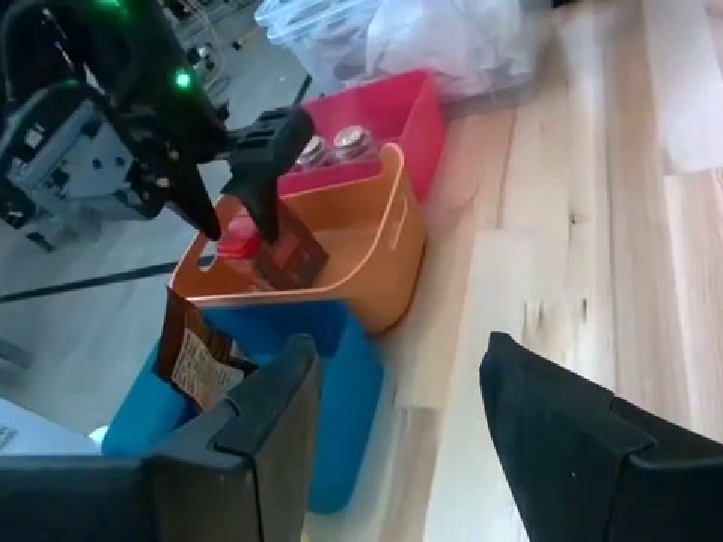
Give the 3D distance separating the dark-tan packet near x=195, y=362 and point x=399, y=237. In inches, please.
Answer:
6.5
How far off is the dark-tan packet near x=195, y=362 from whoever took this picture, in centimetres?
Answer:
31.7
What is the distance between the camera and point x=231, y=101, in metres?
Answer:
3.770
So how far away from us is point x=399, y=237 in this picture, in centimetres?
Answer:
35.7
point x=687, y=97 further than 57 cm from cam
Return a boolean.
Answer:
false
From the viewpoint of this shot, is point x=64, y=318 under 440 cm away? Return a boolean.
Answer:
true
